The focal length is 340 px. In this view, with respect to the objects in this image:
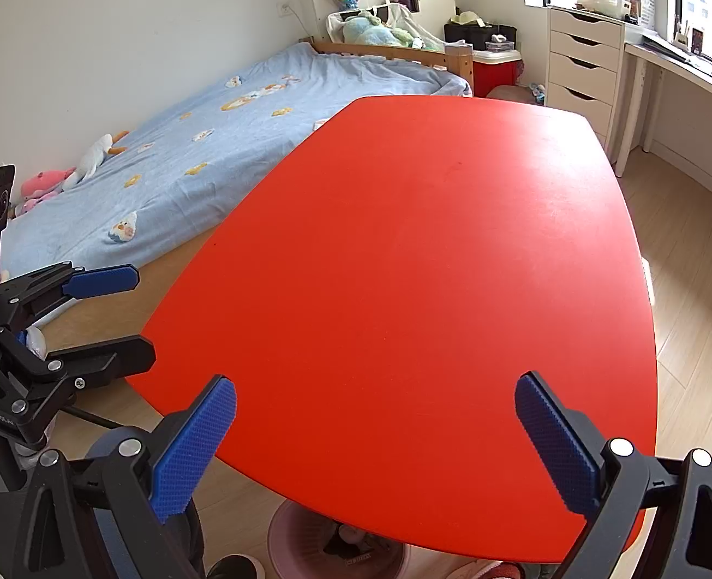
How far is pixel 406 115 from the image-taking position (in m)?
0.57

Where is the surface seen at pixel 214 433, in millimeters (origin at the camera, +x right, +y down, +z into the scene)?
(-46, 46, 95)

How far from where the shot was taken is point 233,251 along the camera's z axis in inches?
15.59

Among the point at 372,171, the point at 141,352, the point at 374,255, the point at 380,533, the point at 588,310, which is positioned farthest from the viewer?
the point at 372,171

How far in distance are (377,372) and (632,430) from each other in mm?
214

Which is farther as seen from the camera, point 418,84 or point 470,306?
point 418,84

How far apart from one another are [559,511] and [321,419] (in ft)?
0.62

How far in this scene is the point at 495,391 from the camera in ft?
0.75

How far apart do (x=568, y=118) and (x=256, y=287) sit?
2.058ft

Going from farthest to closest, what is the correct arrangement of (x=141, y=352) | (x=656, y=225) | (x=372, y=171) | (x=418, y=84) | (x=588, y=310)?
(x=656, y=225), (x=418, y=84), (x=372, y=171), (x=588, y=310), (x=141, y=352)

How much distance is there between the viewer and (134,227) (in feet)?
2.02

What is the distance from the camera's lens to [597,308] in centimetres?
24.9

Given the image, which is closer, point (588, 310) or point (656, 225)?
point (588, 310)

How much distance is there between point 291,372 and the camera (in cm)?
27.4

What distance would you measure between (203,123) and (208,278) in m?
1.01

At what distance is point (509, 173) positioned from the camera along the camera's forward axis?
39.7 cm

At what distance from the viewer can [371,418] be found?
237 millimetres

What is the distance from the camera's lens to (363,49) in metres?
1.11

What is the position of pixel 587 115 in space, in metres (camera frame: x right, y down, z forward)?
(0.943, -0.714, 0.998)

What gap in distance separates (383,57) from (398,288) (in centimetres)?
112.9

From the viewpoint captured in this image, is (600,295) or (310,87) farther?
(310,87)

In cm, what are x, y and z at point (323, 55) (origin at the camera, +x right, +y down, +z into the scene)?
(-16.5, -109.3, 130.1)

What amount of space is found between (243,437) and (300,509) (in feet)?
1.07
